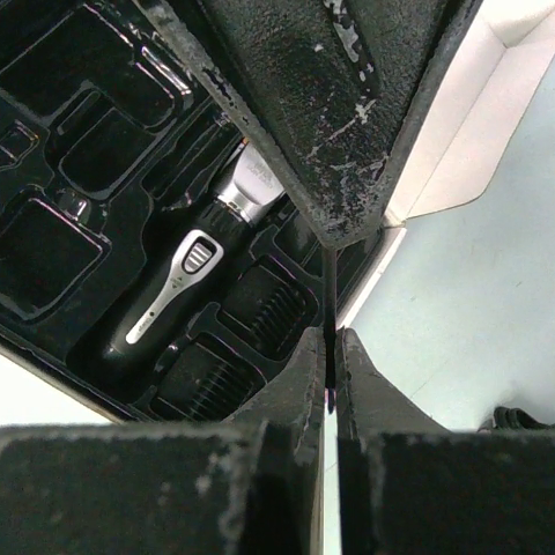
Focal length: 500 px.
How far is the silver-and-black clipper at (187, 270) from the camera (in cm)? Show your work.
True size ≈ 3.4 cm
Edge pixels: (163, 250), (209, 287)
Size in pixels = √((209 - 163)² + (287 - 250)²) = 59 px
Distance = focal length · true size / size in pixels = 500 · 3.4 / 59 = 28.8 cm
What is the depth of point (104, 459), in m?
0.03
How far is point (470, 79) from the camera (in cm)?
40.0
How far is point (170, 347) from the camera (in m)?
0.29
